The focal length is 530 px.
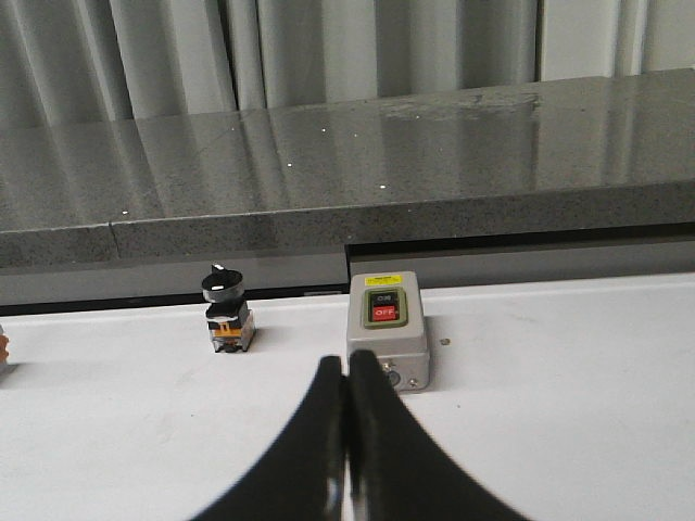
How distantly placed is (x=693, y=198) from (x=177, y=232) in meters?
0.462

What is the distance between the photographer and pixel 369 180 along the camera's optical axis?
560 mm

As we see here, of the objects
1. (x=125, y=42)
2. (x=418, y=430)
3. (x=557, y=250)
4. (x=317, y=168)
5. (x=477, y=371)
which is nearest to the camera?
(x=418, y=430)

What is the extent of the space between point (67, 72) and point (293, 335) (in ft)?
2.954

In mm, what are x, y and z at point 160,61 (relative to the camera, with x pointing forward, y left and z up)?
(1066, 364, 369)

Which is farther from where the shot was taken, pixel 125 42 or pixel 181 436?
pixel 125 42

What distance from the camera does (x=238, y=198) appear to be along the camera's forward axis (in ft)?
1.801

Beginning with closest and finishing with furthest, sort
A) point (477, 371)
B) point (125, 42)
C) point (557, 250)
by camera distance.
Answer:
point (477, 371)
point (557, 250)
point (125, 42)

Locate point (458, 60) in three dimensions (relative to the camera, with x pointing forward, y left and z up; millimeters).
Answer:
(1011, -216, 353)

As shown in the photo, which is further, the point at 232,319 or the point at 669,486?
the point at 232,319

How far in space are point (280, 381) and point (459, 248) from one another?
0.215m

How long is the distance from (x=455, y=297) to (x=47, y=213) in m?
0.427

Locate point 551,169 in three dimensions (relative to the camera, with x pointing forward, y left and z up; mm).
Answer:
(527, -203, 76)

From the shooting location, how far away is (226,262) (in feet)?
1.740

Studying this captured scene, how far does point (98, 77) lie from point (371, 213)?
2.722ft

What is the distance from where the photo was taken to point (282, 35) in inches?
40.11

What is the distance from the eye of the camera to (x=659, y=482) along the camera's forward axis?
303 mm

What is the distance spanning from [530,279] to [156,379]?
1.155 feet

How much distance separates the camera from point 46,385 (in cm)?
44.6

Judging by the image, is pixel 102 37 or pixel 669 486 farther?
pixel 102 37

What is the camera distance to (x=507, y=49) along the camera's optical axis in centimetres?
102.4

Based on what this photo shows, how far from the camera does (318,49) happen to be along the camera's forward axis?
1068 mm

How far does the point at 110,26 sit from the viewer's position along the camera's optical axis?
1.040 m
